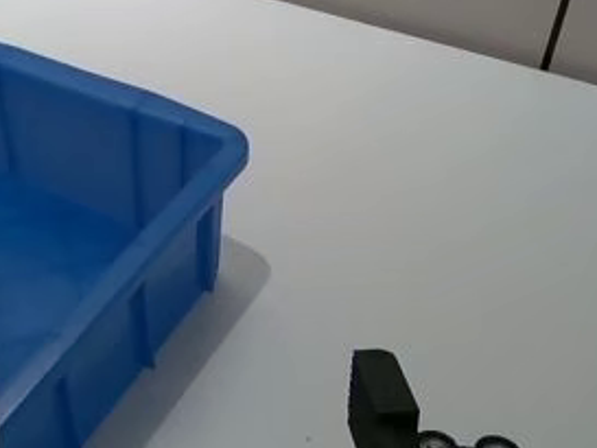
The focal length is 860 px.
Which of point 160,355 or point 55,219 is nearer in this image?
point 160,355

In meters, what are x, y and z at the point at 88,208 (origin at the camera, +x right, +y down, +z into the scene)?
(-0.098, -0.007, 0.393)

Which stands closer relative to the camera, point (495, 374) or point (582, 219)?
point (495, 374)

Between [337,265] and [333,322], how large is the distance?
3.3cm

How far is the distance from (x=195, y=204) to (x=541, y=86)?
266 mm

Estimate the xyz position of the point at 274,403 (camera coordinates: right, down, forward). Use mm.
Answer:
(-10, 67, 331)

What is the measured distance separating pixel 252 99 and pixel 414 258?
137 millimetres

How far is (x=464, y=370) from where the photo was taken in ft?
1.155

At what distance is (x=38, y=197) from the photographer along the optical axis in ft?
1.295

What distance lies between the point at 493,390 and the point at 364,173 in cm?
13.1

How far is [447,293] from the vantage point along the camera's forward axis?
38.1 cm

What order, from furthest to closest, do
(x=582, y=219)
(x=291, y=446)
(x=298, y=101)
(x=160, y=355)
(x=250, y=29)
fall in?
(x=250, y=29) > (x=298, y=101) > (x=582, y=219) > (x=160, y=355) > (x=291, y=446)

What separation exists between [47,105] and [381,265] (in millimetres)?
162

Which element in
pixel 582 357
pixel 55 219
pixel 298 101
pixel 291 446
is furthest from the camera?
pixel 298 101

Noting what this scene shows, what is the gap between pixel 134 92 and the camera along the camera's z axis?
0.349 metres

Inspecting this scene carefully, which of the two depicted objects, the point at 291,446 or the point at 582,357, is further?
the point at 582,357

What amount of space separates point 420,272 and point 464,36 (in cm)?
19.8

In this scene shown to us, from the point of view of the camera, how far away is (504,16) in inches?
20.13

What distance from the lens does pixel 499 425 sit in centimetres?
33.5

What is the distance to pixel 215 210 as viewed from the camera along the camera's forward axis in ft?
1.099

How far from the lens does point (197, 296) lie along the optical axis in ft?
1.184

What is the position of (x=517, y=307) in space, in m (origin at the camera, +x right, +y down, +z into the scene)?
(0.088, 0.034, 0.379)

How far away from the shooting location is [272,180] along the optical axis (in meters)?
0.426
